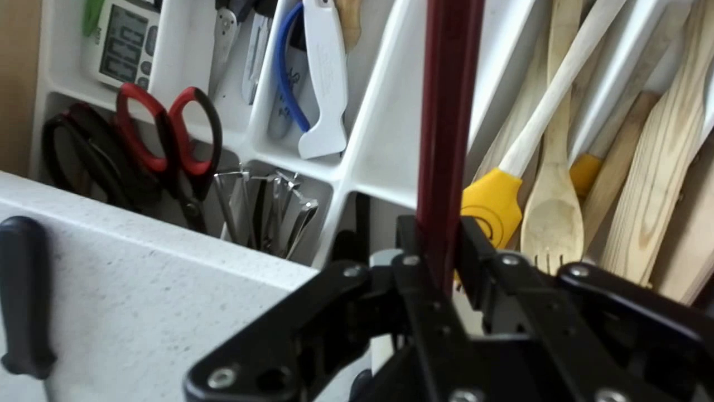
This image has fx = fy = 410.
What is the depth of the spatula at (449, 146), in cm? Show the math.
Actual size: about 1.6 cm
Endpoints: (420, 145), (466, 147)
Size in pixels = sqrt((466 - 420)^2 + (147 - 145)^2) = 46 px
Distance from the camera = focal length * actual size / size in pixels = 410 * 1.6 / 46 = 14.3 cm
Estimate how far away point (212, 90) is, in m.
0.40
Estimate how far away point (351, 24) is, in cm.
35.1
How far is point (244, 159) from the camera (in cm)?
37.6
